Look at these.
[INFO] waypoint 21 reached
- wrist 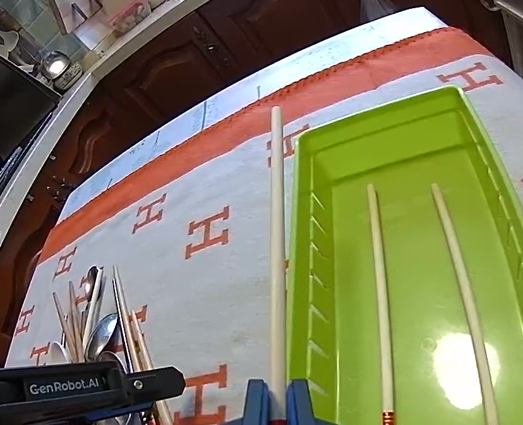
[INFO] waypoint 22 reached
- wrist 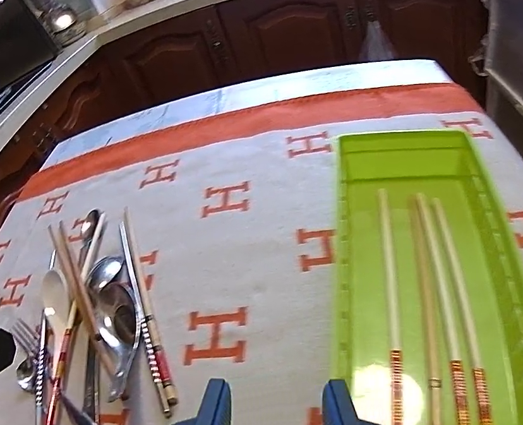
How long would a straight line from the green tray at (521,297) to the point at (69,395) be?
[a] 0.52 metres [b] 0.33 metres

[b] 0.33 metres

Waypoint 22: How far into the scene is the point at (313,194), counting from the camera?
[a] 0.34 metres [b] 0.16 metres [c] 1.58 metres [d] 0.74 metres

[a] 0.34 metres

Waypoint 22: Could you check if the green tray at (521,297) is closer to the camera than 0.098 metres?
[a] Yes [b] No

[b] No

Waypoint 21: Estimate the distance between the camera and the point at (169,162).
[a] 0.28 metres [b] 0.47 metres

[b] 0.47 metres

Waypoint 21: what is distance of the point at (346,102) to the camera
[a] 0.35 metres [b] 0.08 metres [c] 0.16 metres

[a] 0.35 metres

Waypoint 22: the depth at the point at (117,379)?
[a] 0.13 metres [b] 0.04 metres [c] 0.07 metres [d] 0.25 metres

[d] 0.25 metres

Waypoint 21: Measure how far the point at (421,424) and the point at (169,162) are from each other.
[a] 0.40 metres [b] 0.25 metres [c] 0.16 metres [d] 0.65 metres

[a] 0.40 metres

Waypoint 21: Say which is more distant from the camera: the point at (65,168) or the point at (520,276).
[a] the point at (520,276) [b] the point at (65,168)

[b] the point at (65,168)

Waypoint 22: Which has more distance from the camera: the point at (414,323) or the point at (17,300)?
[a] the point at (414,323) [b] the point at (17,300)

[b] the point at (17,300)

